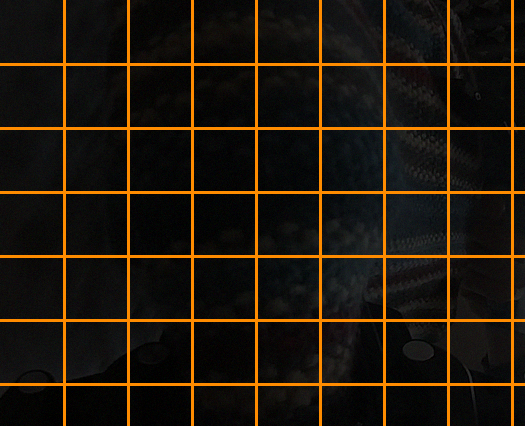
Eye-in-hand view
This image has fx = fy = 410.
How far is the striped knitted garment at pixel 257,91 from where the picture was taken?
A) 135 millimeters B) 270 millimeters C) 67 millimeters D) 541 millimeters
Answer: C
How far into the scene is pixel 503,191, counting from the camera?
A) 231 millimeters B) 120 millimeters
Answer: A
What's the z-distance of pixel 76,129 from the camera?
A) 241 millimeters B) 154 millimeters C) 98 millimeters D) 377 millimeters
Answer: B
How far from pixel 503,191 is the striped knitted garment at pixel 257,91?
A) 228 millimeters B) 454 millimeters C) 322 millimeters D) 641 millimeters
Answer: A
